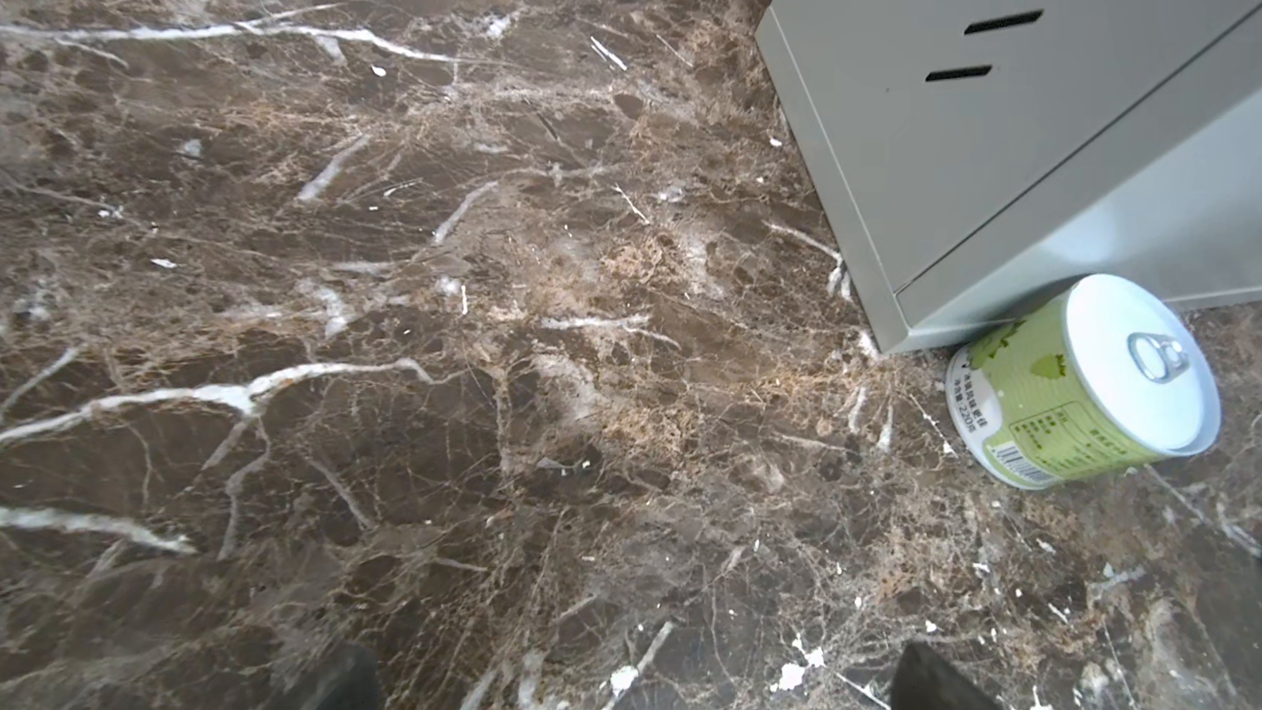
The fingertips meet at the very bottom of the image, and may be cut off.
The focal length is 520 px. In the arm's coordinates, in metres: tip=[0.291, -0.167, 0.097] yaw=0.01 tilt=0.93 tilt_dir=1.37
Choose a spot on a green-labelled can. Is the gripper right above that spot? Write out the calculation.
Green-labelled can: pixel (1083, 392)
Where the gripper would land: (555, 663)
Error right in the picture ~ 0.191 m
Error up in the picture ~ 0.086 m
Picture right, in the arm's axes = (cos(yaw), sin(yaw)) = (cos(0.01), sin(0.01)) = (1.000, 0.010)
Picture up, in the arm's axes = (-sin(yaw), cos(yaw)) = (-0.010, 1.000)
Move = error right * picture right + error up * picture up = 0.191 * (1.000, 0.010) + 0.086 * (-0.010, 1.000) = (0.190, 0.088) m
Goal = tip + move = (0.291, -0.167) + (0.190, 0.088) = (0.481, -0.079) m
Distance to move = sqrt(0.190**2 + 0.088**2) = 0.209 m
Lined up (within 0.02 m)? 0.209 >= 0.02, so no
